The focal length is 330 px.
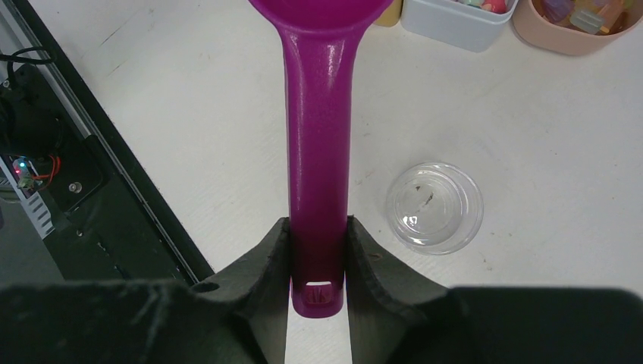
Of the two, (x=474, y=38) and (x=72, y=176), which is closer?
(x=474, y=38)

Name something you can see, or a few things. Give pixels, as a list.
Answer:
- clear cup (434, 207)

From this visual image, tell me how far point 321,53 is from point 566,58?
352 millimetres

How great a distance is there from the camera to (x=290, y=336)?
1.142 ft

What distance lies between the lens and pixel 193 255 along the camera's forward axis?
37.3 centimetres

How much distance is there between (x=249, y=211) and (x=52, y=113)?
28.6cm

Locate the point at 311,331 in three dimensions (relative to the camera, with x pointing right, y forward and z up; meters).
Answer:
(-0.012, 0.346, -0.155)

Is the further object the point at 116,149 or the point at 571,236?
the point at 116,149

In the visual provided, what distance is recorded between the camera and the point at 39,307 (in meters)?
0.03

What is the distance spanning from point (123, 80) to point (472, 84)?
41.3 cm

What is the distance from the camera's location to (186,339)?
0.04 m

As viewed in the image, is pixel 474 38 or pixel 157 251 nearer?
pixel 474 38

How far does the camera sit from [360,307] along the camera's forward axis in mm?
86

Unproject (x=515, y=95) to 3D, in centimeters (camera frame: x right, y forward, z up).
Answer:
(19.9, 33.5, 9.3)

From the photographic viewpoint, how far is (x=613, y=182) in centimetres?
31.5

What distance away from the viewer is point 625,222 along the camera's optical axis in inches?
12.23

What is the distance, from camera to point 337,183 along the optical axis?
114 mm

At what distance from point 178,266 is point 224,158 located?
13.5 cm
